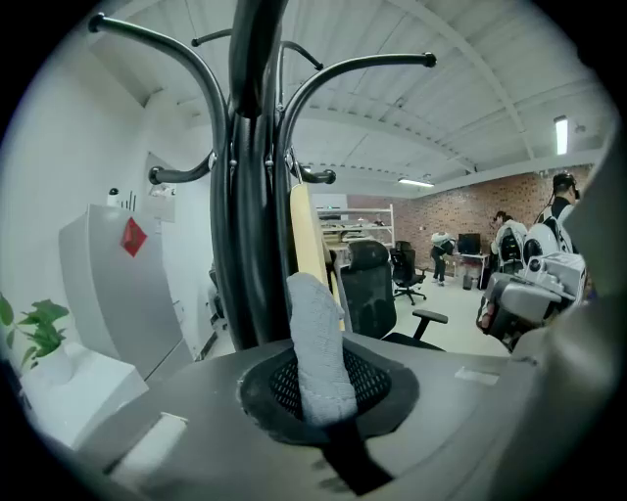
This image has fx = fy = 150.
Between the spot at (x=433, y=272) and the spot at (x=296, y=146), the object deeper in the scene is the spot at (x=433, y=272).
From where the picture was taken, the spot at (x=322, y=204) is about 3.95 meters away.
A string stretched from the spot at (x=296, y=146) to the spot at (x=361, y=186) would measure 2.12 meters.
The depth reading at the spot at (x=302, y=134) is 1.87 meters.
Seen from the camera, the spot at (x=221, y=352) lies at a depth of 1.41 meters.
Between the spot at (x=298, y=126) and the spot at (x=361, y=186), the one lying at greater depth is the spot at (x=361, y=186).
